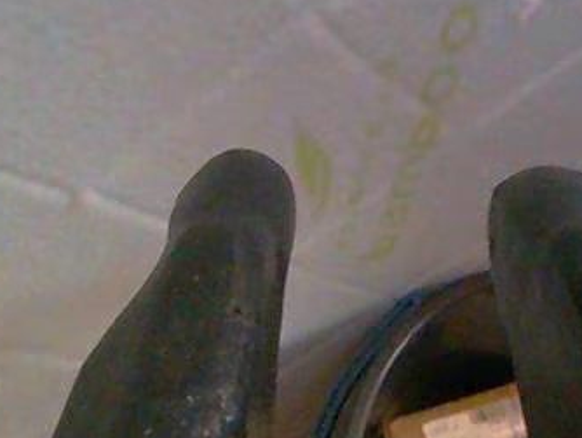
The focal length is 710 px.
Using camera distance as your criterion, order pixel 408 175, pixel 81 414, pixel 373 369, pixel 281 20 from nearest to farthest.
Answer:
pixel 81 414 → pixel 281 20 → pixel 408 175 → pixel 373 369

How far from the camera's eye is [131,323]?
0.223 feet

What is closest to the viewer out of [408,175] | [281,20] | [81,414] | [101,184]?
[81,414]

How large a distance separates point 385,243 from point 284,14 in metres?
0.167

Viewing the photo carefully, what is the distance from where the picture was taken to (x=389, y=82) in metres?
0.246

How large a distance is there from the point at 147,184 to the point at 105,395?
0.644 feet

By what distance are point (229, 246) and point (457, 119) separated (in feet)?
0.719

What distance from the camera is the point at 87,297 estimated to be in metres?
0.304

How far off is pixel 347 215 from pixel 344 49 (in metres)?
0.104

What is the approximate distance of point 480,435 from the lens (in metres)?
0.495

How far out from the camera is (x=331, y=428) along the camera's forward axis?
40.9 cm

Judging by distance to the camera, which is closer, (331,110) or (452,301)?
(331,110)

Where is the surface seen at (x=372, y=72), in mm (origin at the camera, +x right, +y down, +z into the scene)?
(28, -51, 238)

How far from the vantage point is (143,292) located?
72 mm

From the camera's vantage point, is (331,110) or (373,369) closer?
(331,110)

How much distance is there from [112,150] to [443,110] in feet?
0.409

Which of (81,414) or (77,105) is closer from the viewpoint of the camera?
(81,414)

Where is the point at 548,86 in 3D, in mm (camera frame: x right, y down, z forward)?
(105, -54, 276)

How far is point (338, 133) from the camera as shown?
262 mm

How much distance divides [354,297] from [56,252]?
0.173 m

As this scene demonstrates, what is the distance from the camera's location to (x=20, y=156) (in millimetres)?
224

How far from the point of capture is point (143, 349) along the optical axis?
0.209ft

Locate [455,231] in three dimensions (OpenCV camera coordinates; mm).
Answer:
(86, 6, 361)
